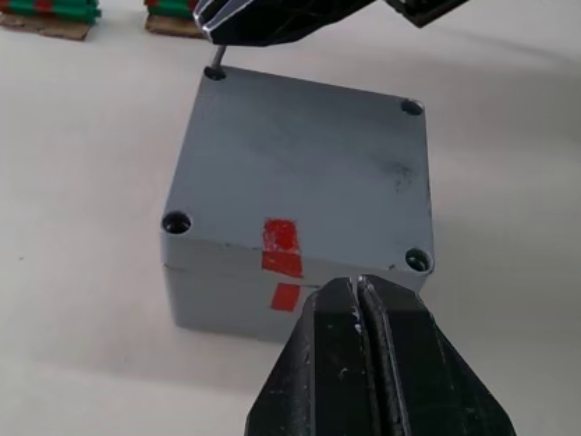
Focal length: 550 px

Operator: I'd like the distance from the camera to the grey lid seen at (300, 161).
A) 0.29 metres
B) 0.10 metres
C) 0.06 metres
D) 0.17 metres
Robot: D) 0.17 metres
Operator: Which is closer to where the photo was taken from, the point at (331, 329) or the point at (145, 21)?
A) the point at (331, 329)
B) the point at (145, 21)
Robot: A) the point at (331, 329)
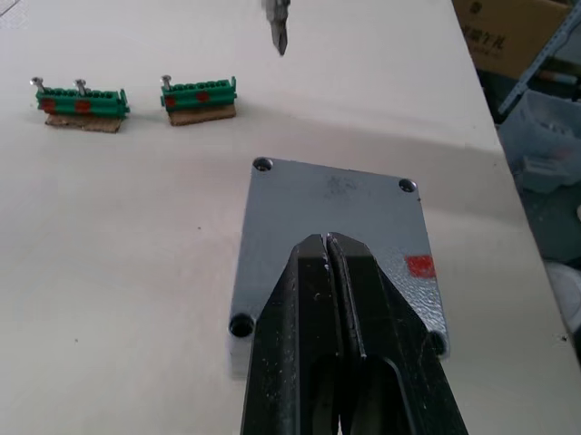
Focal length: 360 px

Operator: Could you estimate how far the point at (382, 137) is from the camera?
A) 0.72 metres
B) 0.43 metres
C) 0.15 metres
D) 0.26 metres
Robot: D) 0.26 metres
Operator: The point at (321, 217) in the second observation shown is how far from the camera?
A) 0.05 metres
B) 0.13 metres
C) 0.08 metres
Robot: B) 0.13 metres
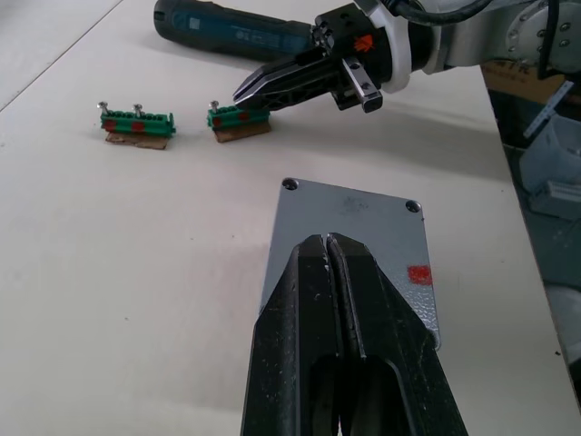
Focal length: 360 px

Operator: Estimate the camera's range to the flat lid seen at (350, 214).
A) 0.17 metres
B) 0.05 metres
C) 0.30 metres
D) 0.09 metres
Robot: A) 0.17 metres
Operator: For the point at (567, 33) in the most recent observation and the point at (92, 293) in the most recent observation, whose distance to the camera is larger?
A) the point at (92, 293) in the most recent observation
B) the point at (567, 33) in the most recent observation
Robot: B) the point at (567, 33) in the most recent observation
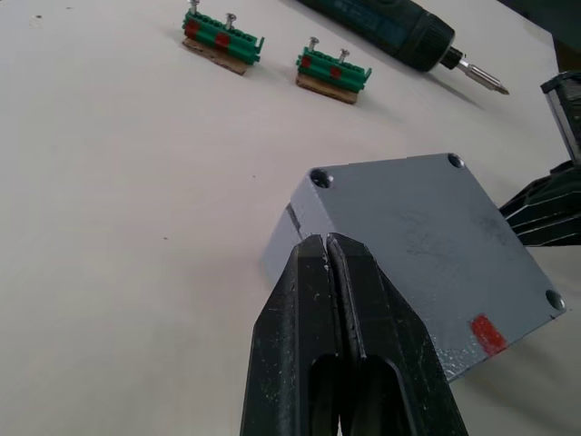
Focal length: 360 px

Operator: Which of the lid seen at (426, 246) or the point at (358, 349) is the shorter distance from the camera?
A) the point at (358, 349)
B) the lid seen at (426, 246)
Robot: A) the point at (358, 349)
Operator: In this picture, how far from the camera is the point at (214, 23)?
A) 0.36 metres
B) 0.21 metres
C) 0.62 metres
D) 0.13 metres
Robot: B) 0.21 metres
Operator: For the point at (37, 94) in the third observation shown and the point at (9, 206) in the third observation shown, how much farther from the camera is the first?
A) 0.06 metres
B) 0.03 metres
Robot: A) 0.06 metres
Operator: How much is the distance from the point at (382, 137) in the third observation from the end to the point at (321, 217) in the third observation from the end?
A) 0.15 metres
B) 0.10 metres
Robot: A) 0.15 metres
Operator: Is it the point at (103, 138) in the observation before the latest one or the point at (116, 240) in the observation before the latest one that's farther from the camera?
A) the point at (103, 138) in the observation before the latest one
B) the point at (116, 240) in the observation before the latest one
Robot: A) the point at (103, 138) in the observation before the latest one
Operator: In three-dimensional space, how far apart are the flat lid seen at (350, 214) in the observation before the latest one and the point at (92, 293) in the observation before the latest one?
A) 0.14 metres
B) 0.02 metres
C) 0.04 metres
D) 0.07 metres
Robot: A) 0.14 metres
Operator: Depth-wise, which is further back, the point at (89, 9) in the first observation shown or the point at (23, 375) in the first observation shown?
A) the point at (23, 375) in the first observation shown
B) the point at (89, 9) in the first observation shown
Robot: B) the point at (89, 9) in the first observation shown
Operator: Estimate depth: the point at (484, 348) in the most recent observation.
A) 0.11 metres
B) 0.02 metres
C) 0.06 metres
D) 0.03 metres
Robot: A) 0.11 metres
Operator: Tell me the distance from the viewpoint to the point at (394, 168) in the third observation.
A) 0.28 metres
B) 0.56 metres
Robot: A) 0.28 metres
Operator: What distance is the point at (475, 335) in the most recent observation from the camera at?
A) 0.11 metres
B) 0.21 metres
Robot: A) 0.11 metres
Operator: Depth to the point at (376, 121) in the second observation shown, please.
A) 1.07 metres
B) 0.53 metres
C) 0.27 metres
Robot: C) 0.27 metres
